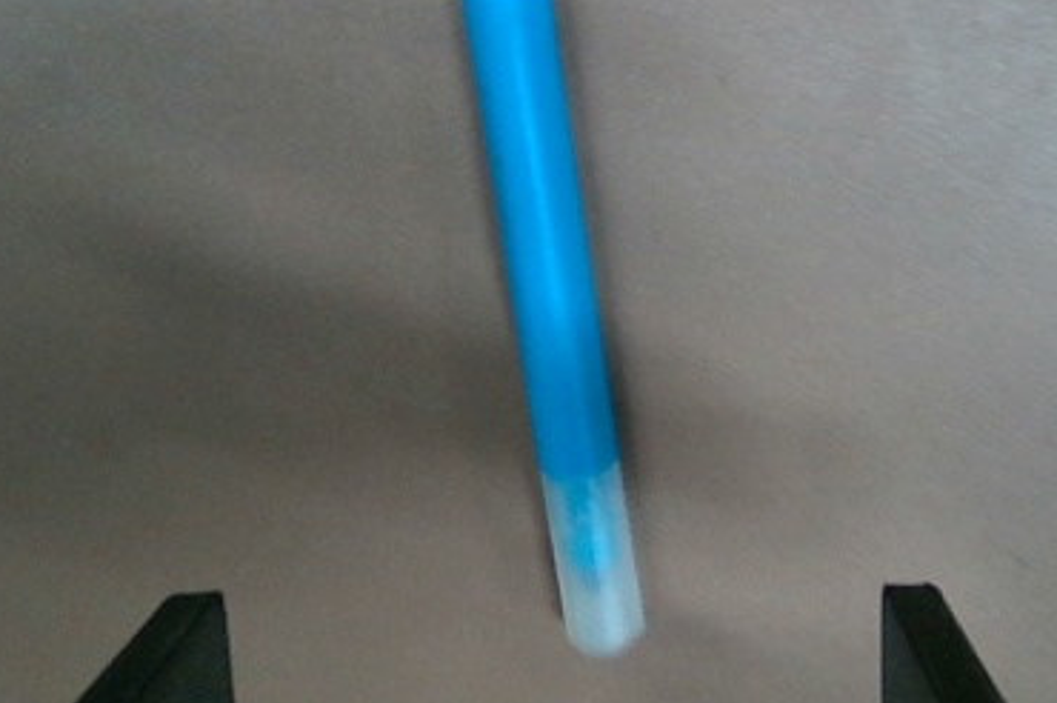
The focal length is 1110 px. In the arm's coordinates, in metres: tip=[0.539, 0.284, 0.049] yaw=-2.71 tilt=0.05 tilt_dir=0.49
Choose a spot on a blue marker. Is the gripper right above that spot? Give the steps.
Blue marker: at (512, 27)
Spot straight below the gripper: (578, 511)
Gap right in the picture ≈ -0.009 m
Gap up in the picture ≈ 0.087 m
Picture right, in the arm's axes = (cos(yaw), sin(yaw)) = (cos(-2.71), sin(-2.71)) = (-0.908, -0.418)
Picture up, in the arm's axes = (-sin(yaw), cos(yaw)) = (0.418, -0.908)
Move = gap right * picture right + gap up * picture up = -0.009 * (-0.908, -0.418) + 0.087 * (0.418, -0.908) = (0.045, -0.075) m
Target = tip + move = (0.539, 0.284) + (0.045, -0.075) = (0.584, 0.209) m
Length of the move = sqrt(0.045^2 + (-0.075)^2) = 0.087 m
Lined up (within 0.02 m)? 0.087 >= 0.02, so no
